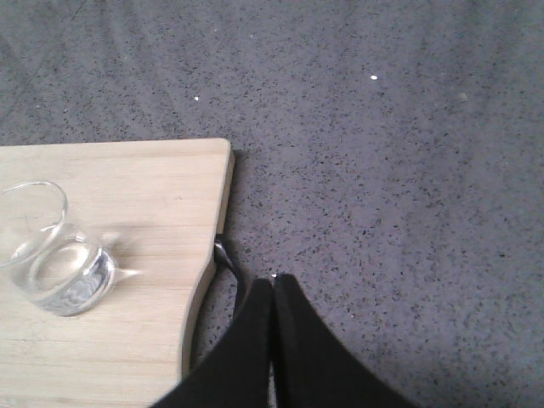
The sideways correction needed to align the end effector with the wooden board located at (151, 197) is 79 mm left.
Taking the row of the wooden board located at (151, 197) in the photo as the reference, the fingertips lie below it.
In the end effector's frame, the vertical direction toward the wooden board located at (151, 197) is down.
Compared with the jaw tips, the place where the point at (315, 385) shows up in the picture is lower.
